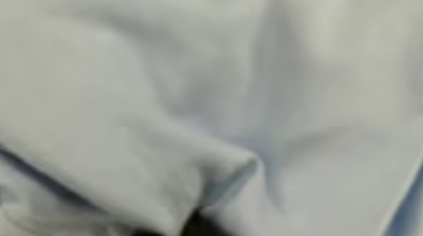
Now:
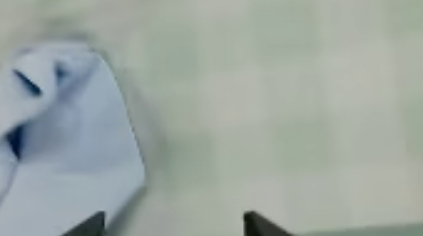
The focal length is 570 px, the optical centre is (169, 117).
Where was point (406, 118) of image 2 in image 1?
out of view
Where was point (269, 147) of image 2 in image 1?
out of view
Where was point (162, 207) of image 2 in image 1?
out of view
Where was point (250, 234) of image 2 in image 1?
on the gripper
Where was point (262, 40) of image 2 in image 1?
out of view
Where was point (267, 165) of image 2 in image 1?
out of view
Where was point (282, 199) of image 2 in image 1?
out of view
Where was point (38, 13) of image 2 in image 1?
out of view
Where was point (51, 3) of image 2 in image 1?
out of view
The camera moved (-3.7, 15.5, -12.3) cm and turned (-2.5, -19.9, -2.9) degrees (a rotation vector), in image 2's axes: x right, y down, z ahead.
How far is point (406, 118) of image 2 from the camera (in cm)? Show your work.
Same point in image 1: out of view, so can't triangulate
Estimated depth ≈ 34.8 cm
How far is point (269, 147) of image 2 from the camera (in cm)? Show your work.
Same point in image 1: out of view, so can't triangulate
Estimated depth ≈ 38.0 cm
